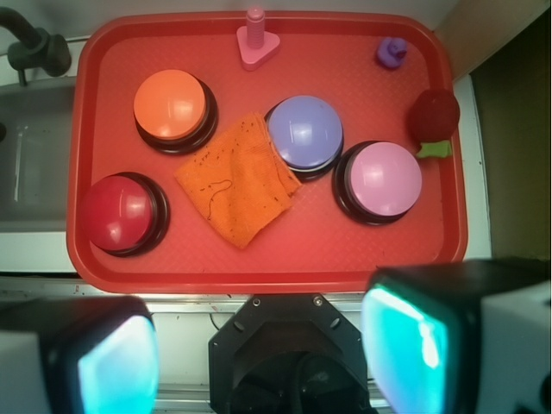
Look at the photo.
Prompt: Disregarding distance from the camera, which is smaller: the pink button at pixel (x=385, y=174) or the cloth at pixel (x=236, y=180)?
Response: The pink button

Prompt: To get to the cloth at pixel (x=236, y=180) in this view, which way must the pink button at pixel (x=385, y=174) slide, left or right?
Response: Left

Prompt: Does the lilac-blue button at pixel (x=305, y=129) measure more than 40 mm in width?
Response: Yep

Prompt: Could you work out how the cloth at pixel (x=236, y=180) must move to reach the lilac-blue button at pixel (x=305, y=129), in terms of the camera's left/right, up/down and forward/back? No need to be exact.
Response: 66 mm right, 49 mm up and 4 mm forward

